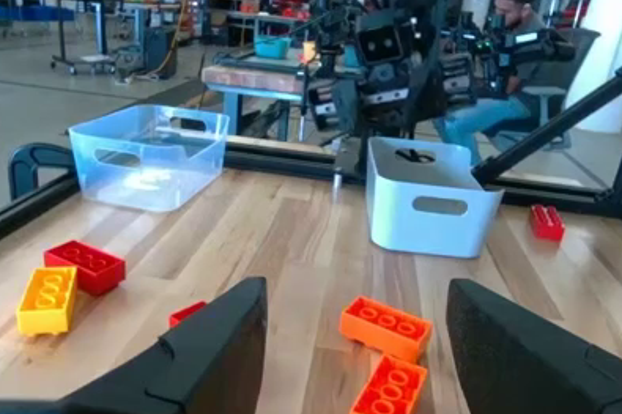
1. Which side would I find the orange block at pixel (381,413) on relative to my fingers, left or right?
Right, judging by the image.
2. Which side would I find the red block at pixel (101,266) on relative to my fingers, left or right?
Left, judging by the image.
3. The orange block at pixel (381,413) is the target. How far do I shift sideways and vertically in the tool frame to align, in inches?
Move 1.1 inches to the right and 6.5 inches down.
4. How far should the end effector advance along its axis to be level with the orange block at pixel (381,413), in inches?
Around 6.1 inches to go.
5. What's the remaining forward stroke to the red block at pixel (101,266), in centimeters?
Still 28.9 centimeters.
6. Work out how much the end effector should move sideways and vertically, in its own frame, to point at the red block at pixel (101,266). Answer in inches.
Aligning the claw with the red block at pixel (101,266) in gripper coordinates takes 7.7 inches to the left and 5.1 inches down.
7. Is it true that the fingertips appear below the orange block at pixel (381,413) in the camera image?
No.
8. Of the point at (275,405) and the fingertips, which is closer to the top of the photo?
The fingertips are closer to the top edge than the point at (275,405).
